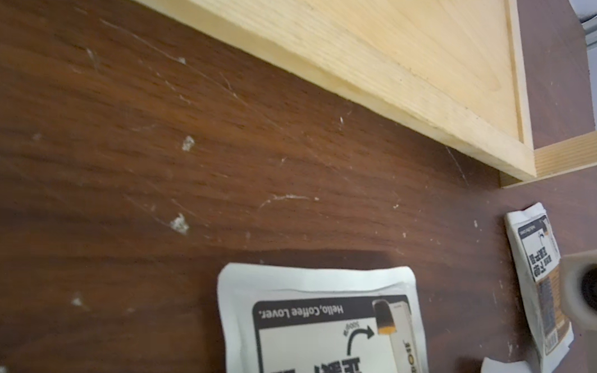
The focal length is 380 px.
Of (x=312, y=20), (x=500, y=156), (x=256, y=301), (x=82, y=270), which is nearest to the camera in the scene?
(x=82, y=270)

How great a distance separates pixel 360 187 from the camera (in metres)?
0.17

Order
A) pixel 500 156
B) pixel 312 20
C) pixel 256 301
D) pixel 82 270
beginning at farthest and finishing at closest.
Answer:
pixel 500 156 > pixel 312 20 > pixel 256 301 > pixel 82 270

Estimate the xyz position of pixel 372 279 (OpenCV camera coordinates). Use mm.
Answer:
(30, 36, 147)

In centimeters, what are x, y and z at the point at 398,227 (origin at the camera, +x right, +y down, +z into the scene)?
(5.0, 2.0, 18.6)

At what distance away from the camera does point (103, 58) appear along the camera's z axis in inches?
4.45

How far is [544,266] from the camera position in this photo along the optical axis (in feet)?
0.91

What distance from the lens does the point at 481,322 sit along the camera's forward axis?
0.22 metres

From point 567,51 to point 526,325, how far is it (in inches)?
14.87

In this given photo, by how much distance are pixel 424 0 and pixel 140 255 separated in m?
0.17

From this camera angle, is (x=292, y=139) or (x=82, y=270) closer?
(x=82, y=270)

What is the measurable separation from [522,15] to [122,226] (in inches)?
16.30

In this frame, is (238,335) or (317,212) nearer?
(238,335)

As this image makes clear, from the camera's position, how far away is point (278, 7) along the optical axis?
0.13m

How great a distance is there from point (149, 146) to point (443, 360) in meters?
0.17

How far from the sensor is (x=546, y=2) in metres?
0.46

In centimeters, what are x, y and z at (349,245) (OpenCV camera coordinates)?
(2.2, 2.5, 15.9)

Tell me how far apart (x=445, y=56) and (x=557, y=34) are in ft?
1.23

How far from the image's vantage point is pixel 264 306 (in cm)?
11.7

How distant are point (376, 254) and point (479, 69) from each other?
132mm

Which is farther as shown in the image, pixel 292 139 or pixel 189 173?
pixel 292 139

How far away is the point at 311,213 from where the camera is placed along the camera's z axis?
14.9 centimetres

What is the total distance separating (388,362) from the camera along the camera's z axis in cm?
13.3
